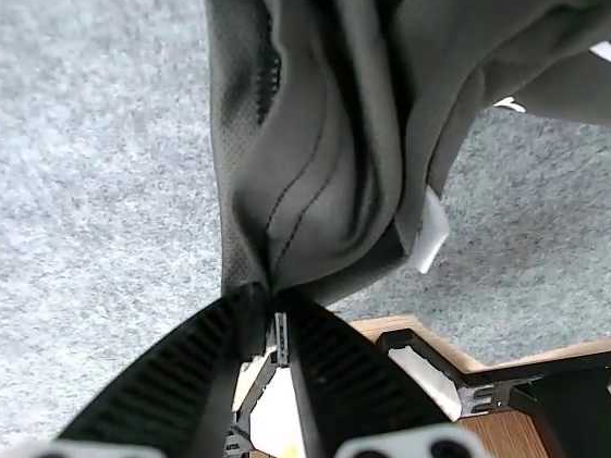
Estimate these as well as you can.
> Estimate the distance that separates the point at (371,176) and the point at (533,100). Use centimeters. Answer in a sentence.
The point at (371,176) and the point at (533,100) sit about 6 centimeters from each other.
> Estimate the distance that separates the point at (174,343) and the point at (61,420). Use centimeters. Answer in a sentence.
The point at (174,343) and the point at (61,420) sit about 20 centimeters from each other.
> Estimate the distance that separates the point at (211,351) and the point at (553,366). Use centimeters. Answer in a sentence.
The point at (211,351) and the point at (553,366) sit about 22 centimeters from each other.
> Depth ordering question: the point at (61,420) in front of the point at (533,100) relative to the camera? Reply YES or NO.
NO
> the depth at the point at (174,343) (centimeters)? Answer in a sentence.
The distance from the camera to the point at (174,343) is 10 centimeters.
